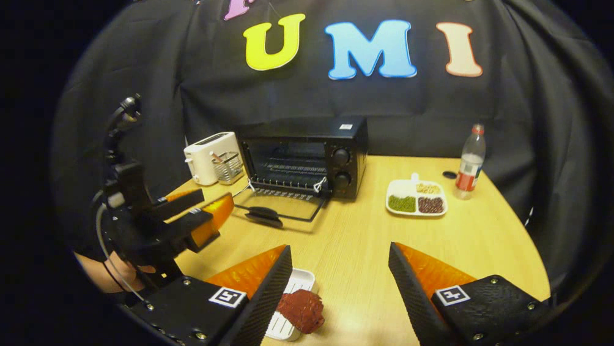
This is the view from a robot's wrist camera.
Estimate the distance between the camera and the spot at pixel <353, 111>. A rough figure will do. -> 68 cm
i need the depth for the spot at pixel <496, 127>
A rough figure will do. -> 47 cm
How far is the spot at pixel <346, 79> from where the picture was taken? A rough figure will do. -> 64 cm
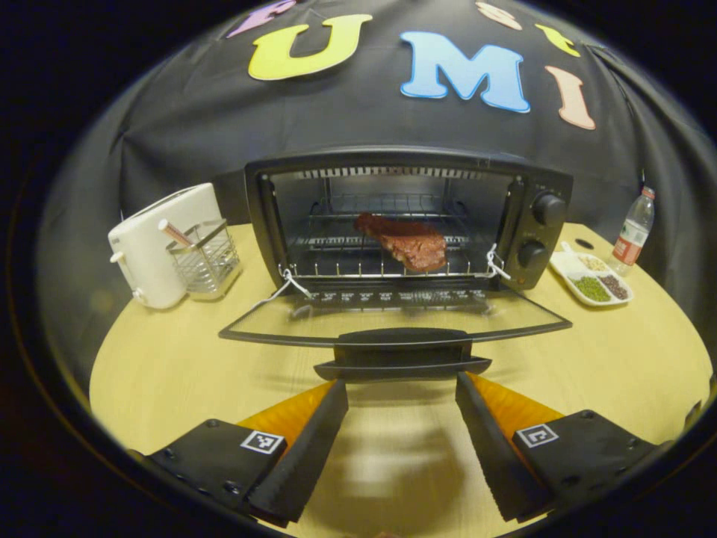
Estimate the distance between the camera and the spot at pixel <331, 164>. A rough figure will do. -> 20 cm
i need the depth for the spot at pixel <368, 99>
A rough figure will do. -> 43 cm
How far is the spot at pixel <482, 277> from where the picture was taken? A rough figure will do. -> 28 cm
